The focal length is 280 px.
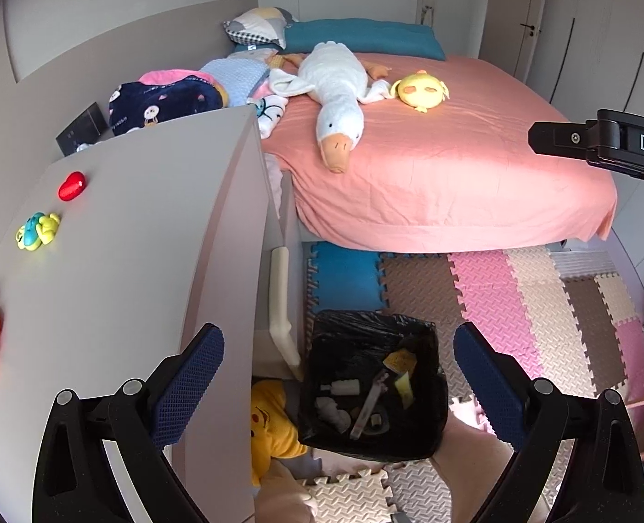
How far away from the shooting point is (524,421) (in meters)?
0.053

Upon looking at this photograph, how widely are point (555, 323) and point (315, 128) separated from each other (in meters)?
1.162

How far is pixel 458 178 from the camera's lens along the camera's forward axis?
0.769 m

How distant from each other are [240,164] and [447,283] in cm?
91.2

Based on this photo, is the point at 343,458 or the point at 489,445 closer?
the point at 489,445

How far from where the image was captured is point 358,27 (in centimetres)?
134.2

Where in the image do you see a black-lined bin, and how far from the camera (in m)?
(372, 384), 0.779 m

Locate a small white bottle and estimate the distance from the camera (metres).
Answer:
[344,389], 0.775 metres

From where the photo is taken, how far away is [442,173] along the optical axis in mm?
761

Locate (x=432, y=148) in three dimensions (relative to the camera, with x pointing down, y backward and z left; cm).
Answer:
(-33.9, -75.3, -32.6)

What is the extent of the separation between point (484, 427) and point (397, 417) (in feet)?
0.999

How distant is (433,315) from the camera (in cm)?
92.1

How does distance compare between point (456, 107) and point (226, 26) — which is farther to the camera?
point (226, 26)

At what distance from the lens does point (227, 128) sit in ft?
1.019

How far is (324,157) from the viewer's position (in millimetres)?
697

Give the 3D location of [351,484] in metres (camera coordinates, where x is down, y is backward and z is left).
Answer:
(0.629, -0.612, -0.070)

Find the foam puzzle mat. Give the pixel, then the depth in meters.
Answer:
(537,301), 0.899 meters

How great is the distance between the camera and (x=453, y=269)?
3.356ft

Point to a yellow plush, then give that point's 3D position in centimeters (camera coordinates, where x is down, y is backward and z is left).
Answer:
[270,425], at (46.0, -69.2, 15.1)

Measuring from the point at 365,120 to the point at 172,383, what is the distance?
3.018ft

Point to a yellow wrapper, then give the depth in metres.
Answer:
[401, 360], 0.810 metres

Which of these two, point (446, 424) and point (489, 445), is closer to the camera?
point (489, 445)

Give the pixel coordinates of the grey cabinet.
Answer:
[155,237]
